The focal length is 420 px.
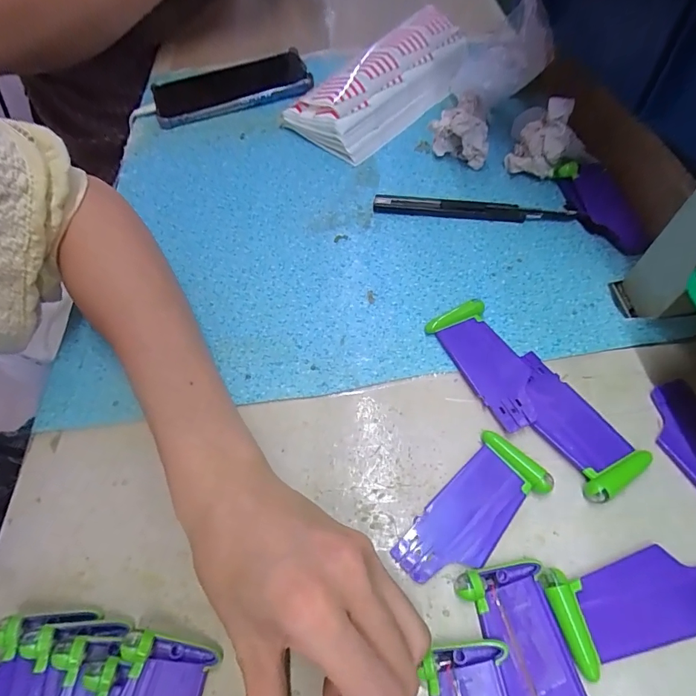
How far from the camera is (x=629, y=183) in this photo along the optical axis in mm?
355

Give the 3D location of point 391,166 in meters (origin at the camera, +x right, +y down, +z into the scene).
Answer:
(0.040, -0.165, 0.377)

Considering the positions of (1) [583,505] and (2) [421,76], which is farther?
(2) [421,76]

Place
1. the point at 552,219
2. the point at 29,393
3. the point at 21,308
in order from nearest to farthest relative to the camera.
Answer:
the point at 21,308
the point at 552,219
the point at 29,393

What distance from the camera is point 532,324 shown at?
0.287 meters

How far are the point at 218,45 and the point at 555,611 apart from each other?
2.020ft

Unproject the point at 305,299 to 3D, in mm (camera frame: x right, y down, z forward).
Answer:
(-31, -36, 310)

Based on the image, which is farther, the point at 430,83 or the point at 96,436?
the point at 430,83

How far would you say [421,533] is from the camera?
8.77 inches

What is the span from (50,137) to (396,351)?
0.255 metres

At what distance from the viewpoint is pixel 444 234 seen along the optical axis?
33.4 cm

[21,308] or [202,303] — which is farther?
[202,303]

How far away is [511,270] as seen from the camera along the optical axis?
312 millimetres

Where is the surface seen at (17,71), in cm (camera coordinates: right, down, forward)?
(-43.1, -36.1, 54.7)

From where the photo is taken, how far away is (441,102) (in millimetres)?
421

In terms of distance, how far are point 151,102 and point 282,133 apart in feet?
0.508

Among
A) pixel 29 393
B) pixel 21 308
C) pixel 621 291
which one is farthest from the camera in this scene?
pixel 29 393

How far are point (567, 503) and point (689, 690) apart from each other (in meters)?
0.087

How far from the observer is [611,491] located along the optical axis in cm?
22.1

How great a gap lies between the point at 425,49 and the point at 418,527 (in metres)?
0.443

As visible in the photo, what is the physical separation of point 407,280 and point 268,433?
0.152m

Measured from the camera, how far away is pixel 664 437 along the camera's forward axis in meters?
0.241

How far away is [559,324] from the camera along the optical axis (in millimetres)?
285
